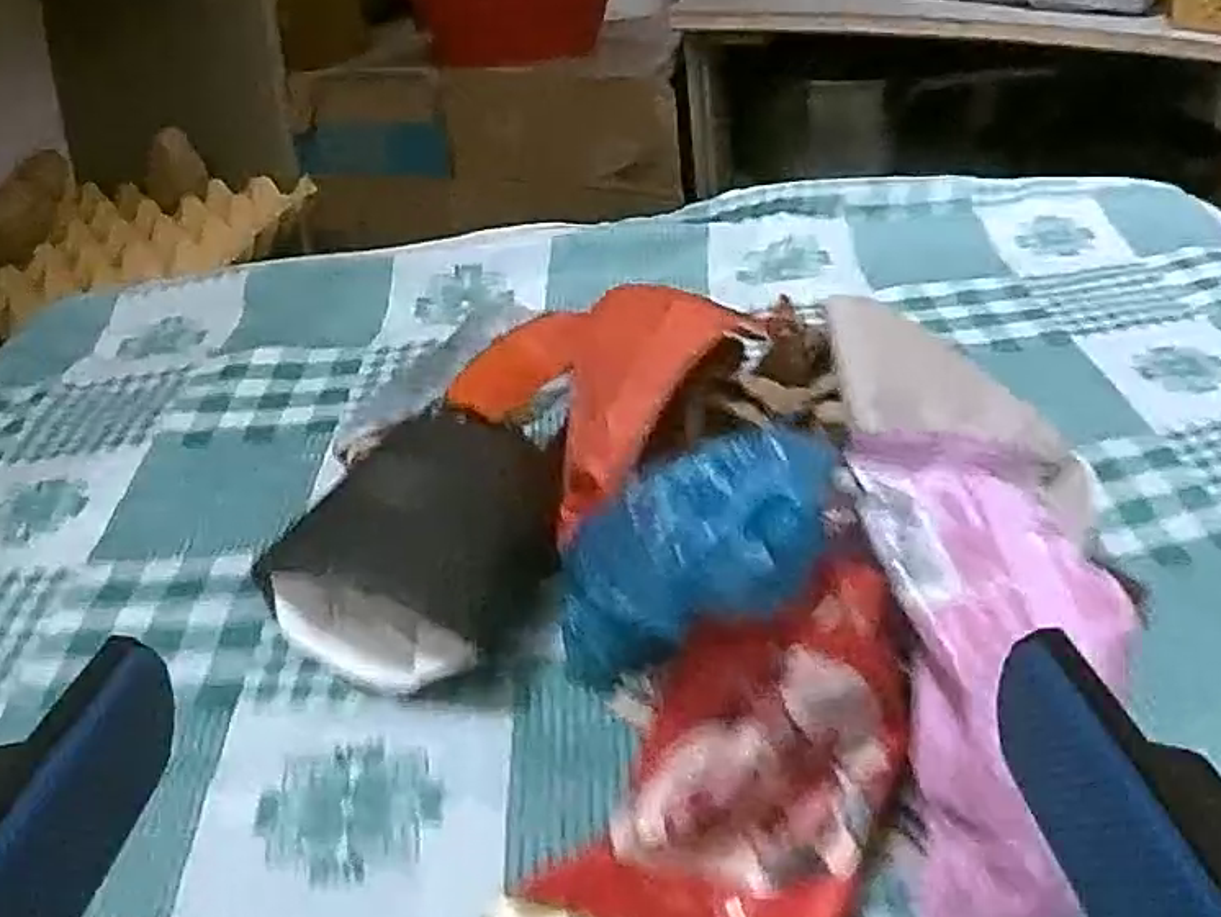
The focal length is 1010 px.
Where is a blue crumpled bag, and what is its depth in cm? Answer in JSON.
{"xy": [712, 533], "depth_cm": 16.4}
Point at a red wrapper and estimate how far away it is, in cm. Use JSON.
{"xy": [743, 795], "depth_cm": 18.6}
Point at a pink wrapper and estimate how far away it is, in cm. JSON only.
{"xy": [968, 740], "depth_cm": 17.4}
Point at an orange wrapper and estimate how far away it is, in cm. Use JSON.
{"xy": [627, 369], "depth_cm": 31.0}
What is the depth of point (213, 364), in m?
0.454
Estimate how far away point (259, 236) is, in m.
0.782
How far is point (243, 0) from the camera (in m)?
0.806
